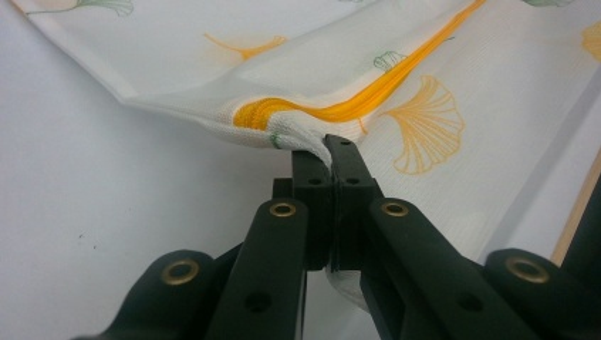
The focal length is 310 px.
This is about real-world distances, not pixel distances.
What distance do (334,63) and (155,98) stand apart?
0.110 metres

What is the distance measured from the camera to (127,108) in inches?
6.34

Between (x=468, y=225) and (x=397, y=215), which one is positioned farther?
(x=468, y=225)

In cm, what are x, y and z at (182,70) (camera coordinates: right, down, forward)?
(-7.0, -5.9, 18.2)

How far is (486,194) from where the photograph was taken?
0.165m

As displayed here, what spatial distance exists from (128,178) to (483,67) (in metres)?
0.238

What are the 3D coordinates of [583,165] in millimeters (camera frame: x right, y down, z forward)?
(174, -3, 188)

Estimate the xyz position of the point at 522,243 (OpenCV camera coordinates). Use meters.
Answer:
(0.110, 0.037, 0.151)

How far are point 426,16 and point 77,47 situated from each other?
0.794ft

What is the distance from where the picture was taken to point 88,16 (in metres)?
0.194

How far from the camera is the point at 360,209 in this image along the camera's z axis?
0.261 ft

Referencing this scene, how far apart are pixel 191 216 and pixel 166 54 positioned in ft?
0.358

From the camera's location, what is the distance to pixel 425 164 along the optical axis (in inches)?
6.61

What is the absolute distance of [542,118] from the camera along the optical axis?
8.02 inches

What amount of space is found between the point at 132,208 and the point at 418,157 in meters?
0.144

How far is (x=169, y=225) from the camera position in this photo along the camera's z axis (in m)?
0.132

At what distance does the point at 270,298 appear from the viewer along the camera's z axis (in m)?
0.050

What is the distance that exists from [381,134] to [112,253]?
0.463 ft

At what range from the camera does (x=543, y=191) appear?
0.173 meters

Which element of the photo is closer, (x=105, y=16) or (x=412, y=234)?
(x=412, y=234)

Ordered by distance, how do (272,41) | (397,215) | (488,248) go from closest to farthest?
(397,215), (488,248), (272,41)

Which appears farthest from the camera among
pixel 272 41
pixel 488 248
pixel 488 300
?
pixel 272 41

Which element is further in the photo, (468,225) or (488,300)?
(468,225)
